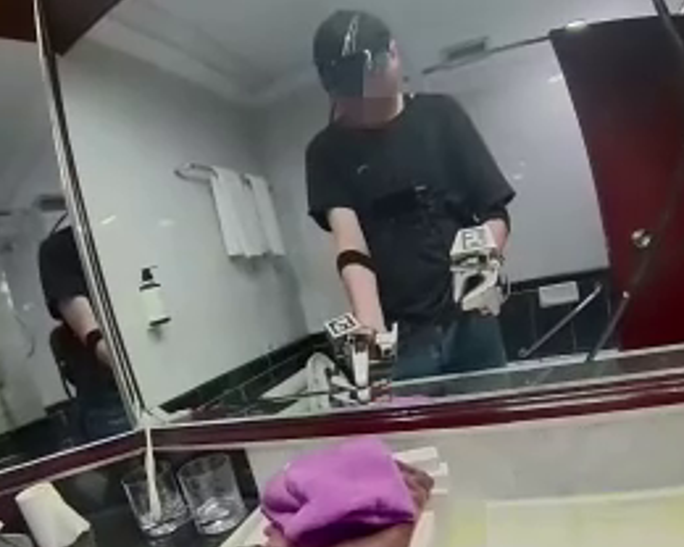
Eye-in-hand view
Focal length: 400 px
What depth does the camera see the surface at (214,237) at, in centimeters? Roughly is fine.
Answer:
In this image, the depth of the surface at (214,237) is roughly 148 centimeters.
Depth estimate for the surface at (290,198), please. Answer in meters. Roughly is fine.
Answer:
The camera sees the surface at (290,198) at a depth of 2.06 meters.
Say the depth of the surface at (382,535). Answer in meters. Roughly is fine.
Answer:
The depth of the surface at (382,535) is 0.28 meters.
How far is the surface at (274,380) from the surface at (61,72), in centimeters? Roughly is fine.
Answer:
The straight-line distance between the surface at (274,380) and the surface at (61,72) is 136 centimeters.
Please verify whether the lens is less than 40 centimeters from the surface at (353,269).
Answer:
No.
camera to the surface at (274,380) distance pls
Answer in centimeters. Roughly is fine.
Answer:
In this image, the depth of the surface at (274,380) is roughly 162 centimeters.
